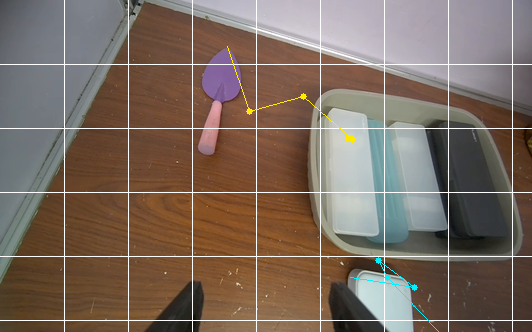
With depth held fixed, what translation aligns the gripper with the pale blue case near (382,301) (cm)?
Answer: right: 17, down: 19
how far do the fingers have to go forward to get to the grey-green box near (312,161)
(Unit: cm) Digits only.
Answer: 20
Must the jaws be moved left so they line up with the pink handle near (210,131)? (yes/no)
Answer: Yes
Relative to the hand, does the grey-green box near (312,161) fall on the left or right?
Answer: right
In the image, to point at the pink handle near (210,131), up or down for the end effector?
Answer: up
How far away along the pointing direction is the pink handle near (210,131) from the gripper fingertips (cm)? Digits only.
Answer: 24
